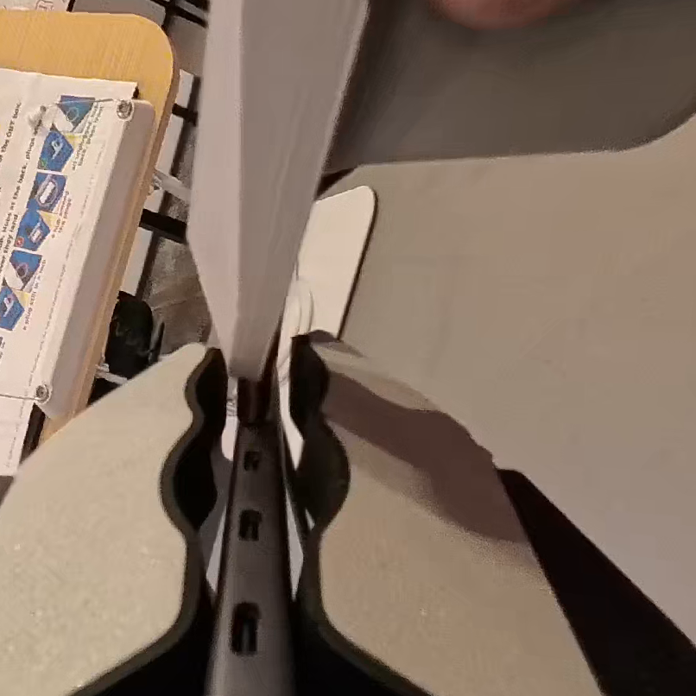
measured depth of the spot at (x=496, y=204) = 0.379 m
depth order the spot at (x=361, y=333) vs the spot at (x=239, y=180) - farther = the spot at (x=361, y=333)
depth reading for the spot at (x=73, y=663) = 0.063 m
range to the spot at (x=50, y=256) = 0.447 m
Euclidean the spot at (x=496, y=204)–the spot at (x=50, y=256) = 0.282 m
sensor-to-spot at (x=389, y=119) distance = 0.087 m
